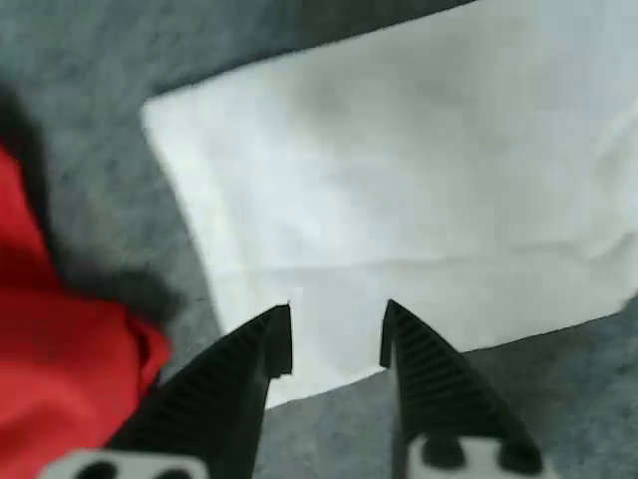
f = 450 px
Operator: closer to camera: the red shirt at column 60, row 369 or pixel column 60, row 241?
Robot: the red shirt at column 60, row 369
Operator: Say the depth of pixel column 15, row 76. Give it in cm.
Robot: 15.5 centimeters
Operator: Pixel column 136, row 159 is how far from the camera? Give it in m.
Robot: 0.168 meters
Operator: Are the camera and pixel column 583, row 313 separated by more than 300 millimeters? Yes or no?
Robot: no
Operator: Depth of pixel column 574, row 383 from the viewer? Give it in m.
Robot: 0.231 meters
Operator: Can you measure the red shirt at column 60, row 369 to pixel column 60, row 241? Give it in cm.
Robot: 5.6 centimeters
